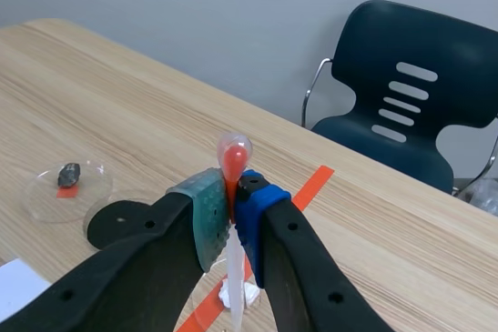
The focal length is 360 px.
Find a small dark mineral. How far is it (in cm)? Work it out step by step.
Pixel: (69, 176)
Endpoints: (68, 163), (68, 186)
Apparent size = 186 - 163 = 23 px
True size ≈ 2.7 cm
Distance from the camera = focal length · true size / apparent size = 360 · 2.7 / 23 = 42.3 cm
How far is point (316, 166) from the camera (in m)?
0.493
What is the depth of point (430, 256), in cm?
40.3
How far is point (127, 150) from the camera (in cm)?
46.2
